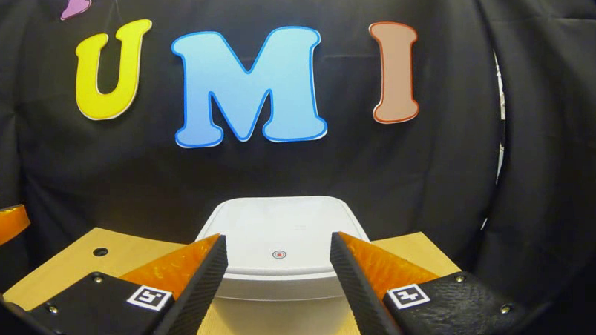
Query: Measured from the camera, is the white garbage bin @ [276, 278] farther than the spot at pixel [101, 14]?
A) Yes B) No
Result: B
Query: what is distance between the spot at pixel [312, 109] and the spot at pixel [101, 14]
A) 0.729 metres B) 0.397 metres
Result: A
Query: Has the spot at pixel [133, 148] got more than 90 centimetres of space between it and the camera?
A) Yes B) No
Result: B
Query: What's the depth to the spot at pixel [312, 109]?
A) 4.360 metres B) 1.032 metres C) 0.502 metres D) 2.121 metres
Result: C
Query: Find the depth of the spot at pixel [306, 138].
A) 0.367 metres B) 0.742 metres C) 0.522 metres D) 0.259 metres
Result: C
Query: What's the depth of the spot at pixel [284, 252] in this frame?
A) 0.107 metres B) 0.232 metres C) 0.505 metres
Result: B
